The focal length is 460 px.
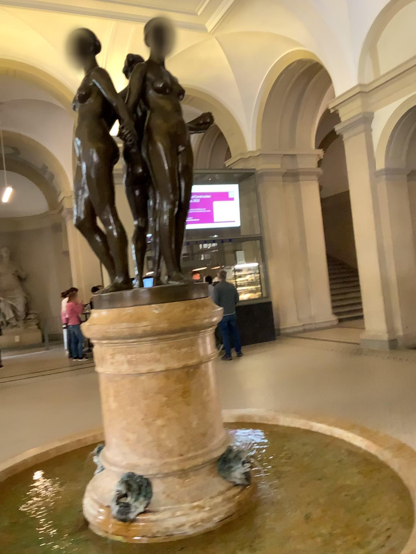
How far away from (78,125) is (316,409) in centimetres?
185

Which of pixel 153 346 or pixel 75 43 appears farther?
pixel 75 43

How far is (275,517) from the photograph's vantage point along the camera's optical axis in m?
1.67

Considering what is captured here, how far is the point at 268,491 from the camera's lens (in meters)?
1.82

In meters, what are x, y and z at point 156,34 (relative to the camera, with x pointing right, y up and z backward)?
(-0.19, 0.88, -1.69)

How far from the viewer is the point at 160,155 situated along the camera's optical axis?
1.63 m

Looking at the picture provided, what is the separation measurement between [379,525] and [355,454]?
0.46m

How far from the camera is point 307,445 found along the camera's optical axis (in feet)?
7.13

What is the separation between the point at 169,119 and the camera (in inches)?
65.4

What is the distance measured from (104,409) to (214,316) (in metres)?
0.51

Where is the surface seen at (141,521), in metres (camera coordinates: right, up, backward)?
(-0.22, -0.78, -1.47)

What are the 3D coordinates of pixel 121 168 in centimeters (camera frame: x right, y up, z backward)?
(-32, 40, -172)

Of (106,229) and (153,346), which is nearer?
(153,346)

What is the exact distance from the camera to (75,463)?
95.4 inches

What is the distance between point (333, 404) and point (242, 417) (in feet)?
1.81

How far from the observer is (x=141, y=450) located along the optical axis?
157 centimetres

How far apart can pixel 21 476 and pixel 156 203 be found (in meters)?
1.53

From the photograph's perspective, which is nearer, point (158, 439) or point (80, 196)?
point (158, 439)

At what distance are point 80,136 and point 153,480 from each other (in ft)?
3.98

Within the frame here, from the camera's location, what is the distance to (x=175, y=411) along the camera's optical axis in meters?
1.58

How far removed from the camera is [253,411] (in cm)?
261
